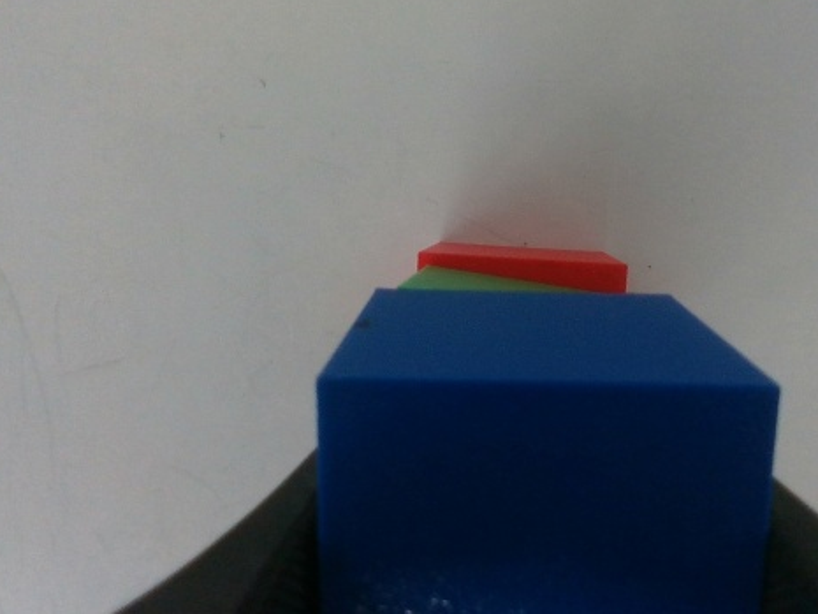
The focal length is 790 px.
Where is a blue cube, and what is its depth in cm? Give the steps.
Location: (546, 442)
Endpoints: (317, 451), (773, 451)
Size in the image = 773 - 317 = 456 px
True size ≈ 5.0 cm
Distance = focal length * true size / size in the image = 790 * 5.0 / 456 = 8.7 cm
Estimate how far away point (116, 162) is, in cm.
23.5
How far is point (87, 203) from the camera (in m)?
0.24
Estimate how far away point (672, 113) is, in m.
0.23
